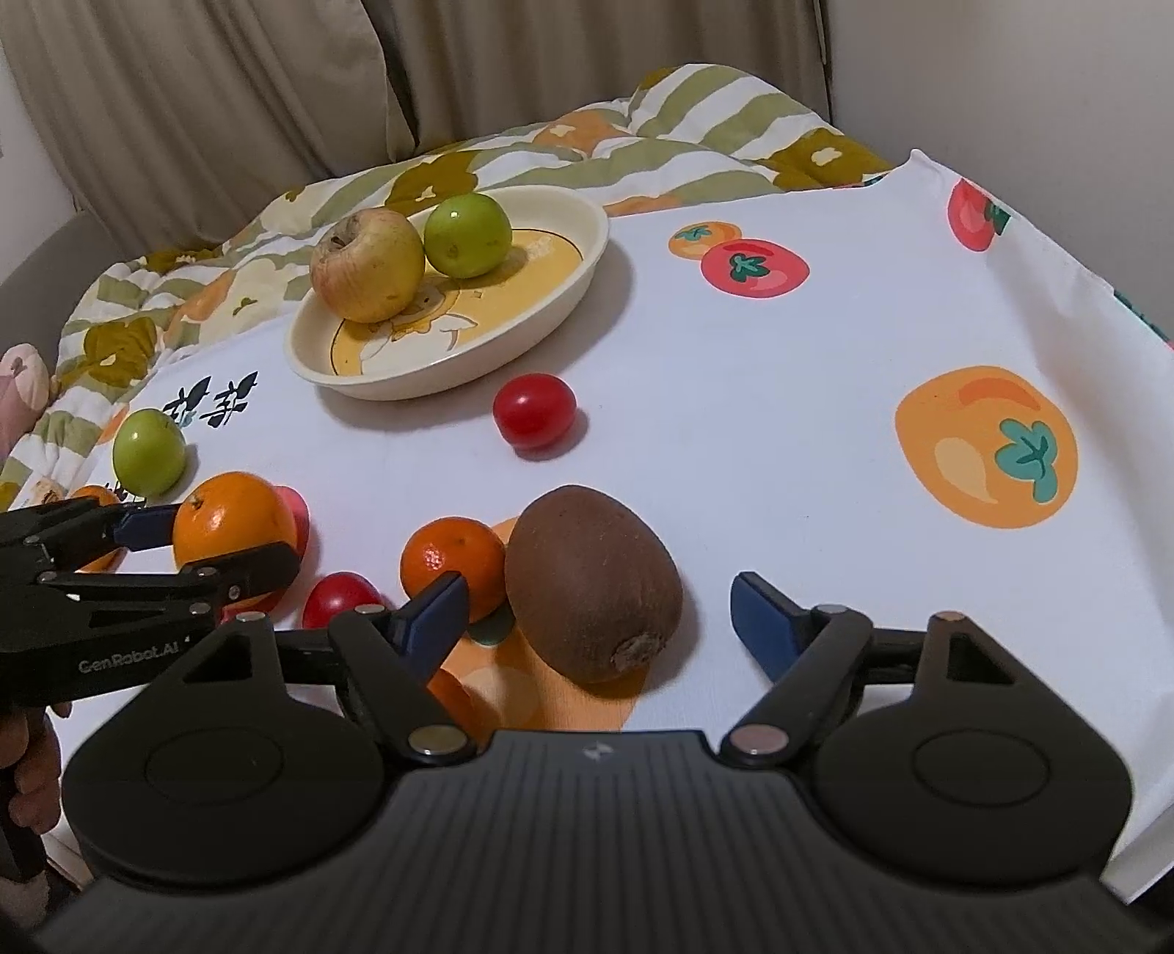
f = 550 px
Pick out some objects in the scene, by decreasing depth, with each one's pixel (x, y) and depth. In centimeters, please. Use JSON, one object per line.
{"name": "beige curtain", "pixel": [470, 68], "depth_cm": 105.9}
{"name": "green fruit", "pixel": [469, 235], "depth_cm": 29.5}
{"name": "cream plate", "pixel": [454, 333], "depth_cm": 29.0}
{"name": "red cherry tomato", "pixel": [743, 267], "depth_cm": 28.7}
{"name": "yellow red apple", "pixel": [369, 266], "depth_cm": 27.5}
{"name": "green fruit", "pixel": [149, 456], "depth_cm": 25.1}
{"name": "red cherry tomato", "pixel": [531, 412], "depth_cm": 21.5}
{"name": "red cherry tomato", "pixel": [336, 593], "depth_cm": 17.1}
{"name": "brown kiwi fruit", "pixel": [595, 594], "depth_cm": 12.6}

